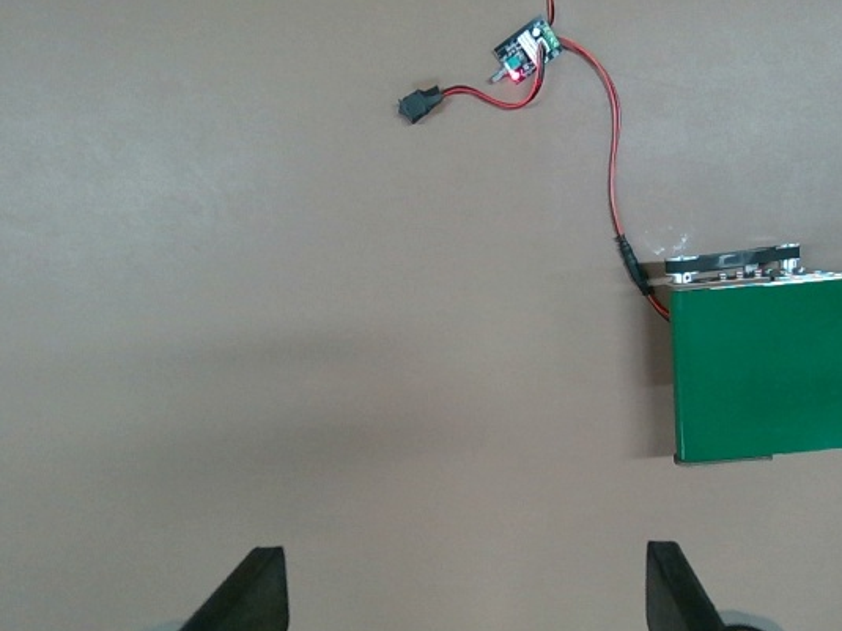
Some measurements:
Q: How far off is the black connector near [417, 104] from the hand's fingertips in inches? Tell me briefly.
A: Approximately 17.4 in.
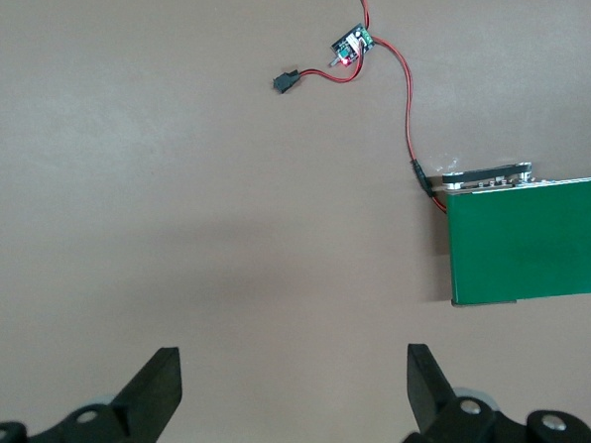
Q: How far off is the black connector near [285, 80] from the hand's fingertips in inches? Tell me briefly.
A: Approximately 17.3 in.
